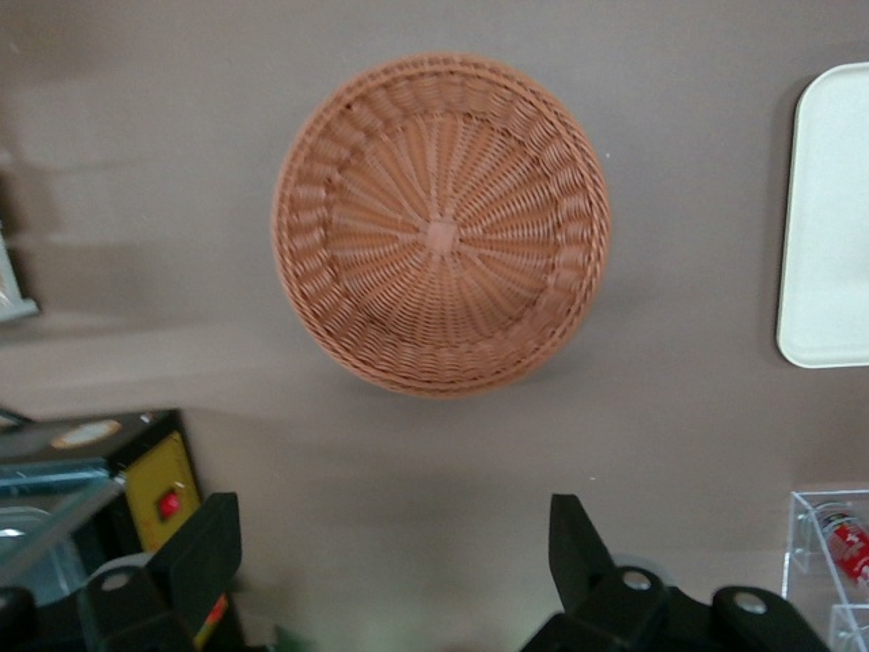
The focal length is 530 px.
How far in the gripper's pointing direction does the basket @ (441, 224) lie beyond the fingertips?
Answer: ~35.7 cm
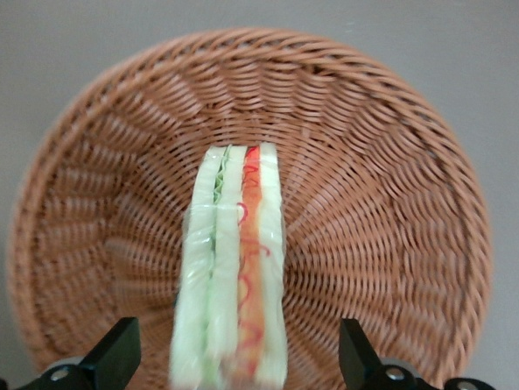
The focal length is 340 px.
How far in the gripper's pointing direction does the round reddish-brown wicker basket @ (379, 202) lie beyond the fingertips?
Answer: ~8.7 cm
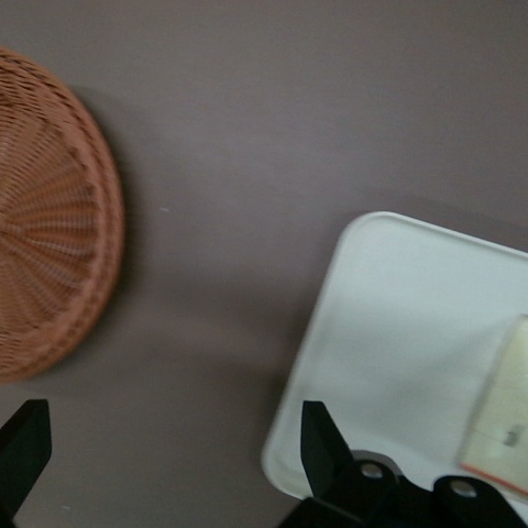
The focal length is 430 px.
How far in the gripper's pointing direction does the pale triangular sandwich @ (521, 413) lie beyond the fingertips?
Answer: ~17.1 cm
